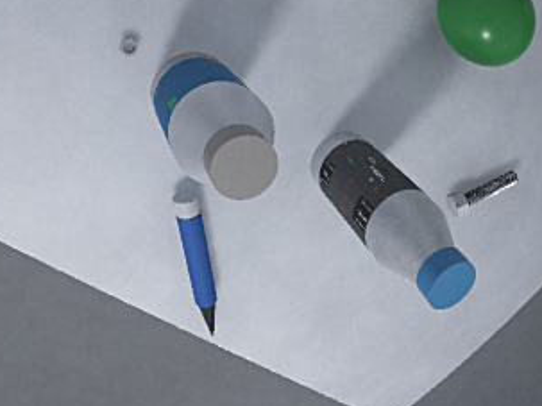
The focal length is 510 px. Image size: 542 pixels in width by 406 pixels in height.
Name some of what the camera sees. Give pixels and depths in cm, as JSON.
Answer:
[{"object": "bottle", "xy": [215, 126], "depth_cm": 21.6}, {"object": "marker", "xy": [195, 253], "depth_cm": 33.6}, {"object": "nut", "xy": [133, 50], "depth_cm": 27.0}, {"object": "ball", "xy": [485, 15], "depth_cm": 27.1}]

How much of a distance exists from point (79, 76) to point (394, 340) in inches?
14.99

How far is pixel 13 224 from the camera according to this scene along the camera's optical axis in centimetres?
29.8

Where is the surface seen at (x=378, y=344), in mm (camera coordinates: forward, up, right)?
(482, -134, 110)

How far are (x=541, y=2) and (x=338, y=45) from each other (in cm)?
18.7

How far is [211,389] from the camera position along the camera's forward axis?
1561mm

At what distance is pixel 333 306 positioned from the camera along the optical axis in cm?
43.2

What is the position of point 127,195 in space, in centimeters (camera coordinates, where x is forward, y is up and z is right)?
(31.7, 0.5, -9.2)

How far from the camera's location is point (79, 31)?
0.26 metres

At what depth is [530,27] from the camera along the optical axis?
0.28m

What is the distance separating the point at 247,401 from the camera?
1653 millimetres

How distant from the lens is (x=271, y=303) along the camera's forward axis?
406mm

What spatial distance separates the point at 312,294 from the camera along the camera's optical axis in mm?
416
